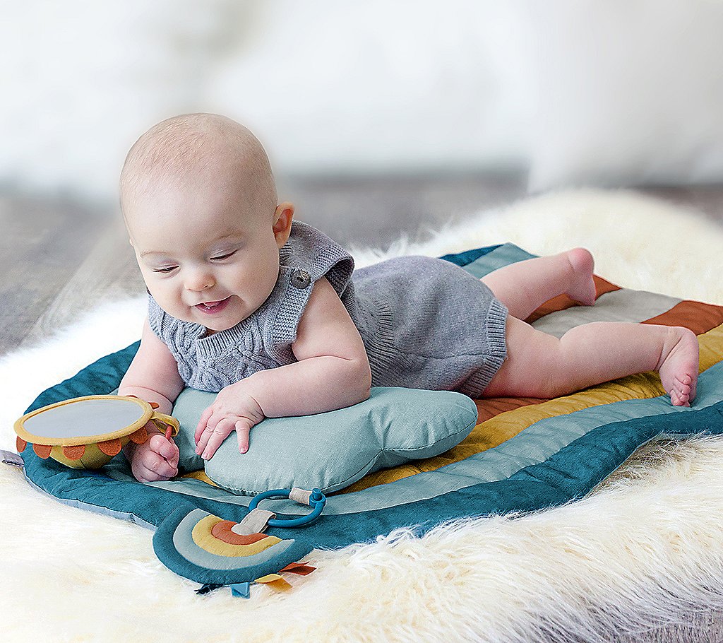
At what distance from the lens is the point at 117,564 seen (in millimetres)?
942

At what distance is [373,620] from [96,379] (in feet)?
2.68

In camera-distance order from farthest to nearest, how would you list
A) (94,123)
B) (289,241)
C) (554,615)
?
(94,123), (289,241), (554,615)

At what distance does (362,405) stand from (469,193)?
195 cm

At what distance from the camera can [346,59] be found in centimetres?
294

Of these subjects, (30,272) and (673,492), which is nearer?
(673,492)

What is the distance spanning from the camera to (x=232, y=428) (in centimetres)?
113

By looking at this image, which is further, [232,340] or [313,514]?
[232,340]

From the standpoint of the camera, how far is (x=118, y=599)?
871 millimetres

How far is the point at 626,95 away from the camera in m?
2.96

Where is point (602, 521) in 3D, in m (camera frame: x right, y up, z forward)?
(0.27, -0.22, 1.00)

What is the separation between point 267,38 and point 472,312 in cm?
180

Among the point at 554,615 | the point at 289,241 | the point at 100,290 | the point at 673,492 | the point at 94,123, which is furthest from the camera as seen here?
the point at 94,123

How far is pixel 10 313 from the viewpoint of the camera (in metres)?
2.40

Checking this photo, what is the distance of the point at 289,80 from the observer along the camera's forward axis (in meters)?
2.89

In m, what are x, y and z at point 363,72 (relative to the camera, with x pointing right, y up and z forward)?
(0.01, 0.81, 2.94)

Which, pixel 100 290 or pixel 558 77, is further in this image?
pixel 558 77

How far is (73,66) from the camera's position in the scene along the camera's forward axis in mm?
2848

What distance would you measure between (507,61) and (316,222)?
0.84 metres

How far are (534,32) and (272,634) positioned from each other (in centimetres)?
256

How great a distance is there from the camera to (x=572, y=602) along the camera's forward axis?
35.8 inches

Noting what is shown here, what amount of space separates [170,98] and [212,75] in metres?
0.15

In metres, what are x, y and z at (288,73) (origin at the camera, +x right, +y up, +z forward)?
(-0.23, 0.79, 2.89)
